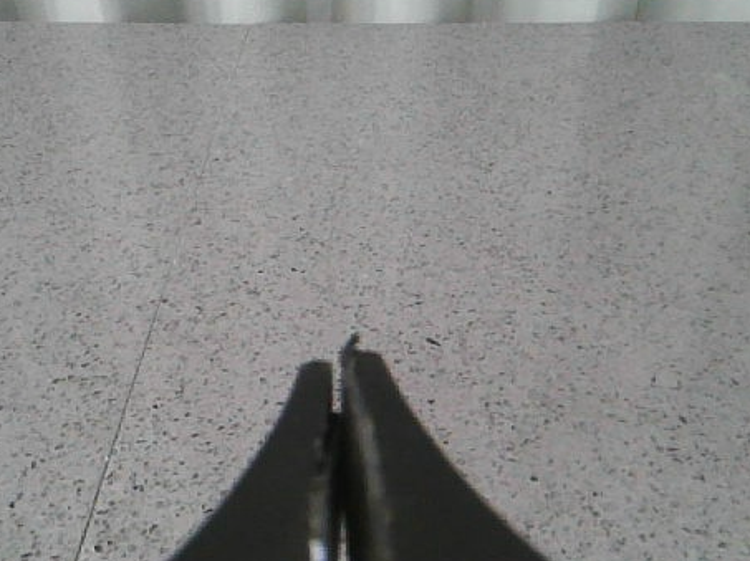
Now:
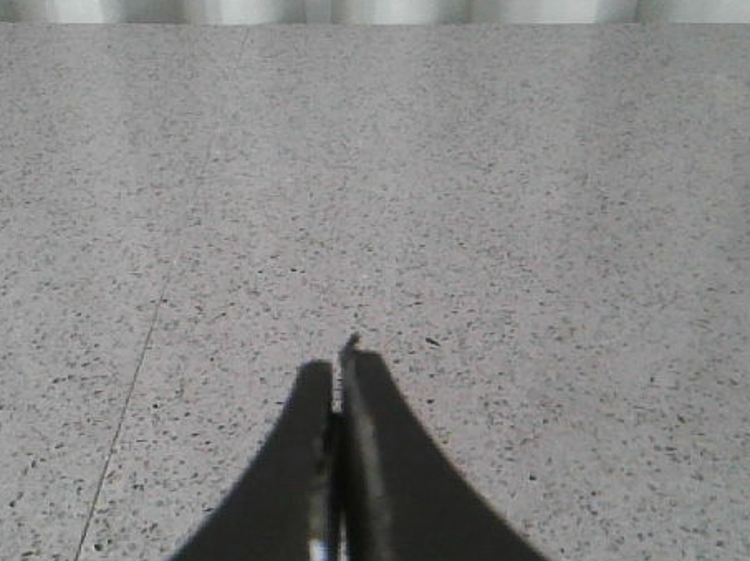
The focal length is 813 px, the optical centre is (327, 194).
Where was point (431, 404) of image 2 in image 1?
[432, 405]
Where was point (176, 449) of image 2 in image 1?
[176, 449]
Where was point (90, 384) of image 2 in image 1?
[90, 385]
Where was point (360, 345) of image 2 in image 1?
[360, 345]
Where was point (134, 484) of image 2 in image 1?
[134, 484]
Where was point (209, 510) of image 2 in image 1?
[209, 511]
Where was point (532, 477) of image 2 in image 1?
[533, 478]
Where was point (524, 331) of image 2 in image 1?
[525, 331]
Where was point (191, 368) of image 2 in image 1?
[191, 368]
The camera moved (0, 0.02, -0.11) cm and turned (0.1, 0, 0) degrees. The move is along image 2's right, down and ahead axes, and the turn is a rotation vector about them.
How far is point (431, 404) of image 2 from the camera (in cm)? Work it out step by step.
In image 1: (432, 405)
Lens distortion: small
With the camera's turn undone = (432, 405) rotated by (-0.1, 0, 0) degrees = (432, 407)
Parallax in y = 407 − 404 = 3 px, too small to triangulate
Depth ≈ 32.4 cm
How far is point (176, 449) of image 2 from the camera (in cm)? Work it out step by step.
In image 1: (176, 449)
Lens distortion: small
With the camera's turn undone = (176, 449) rotated by (-0.1, 0, 0) degrees = (176, 451)
Parallax in y = 451 − 449 = 2 px, too small to triangulate
Depth ≈ 30.7 cm
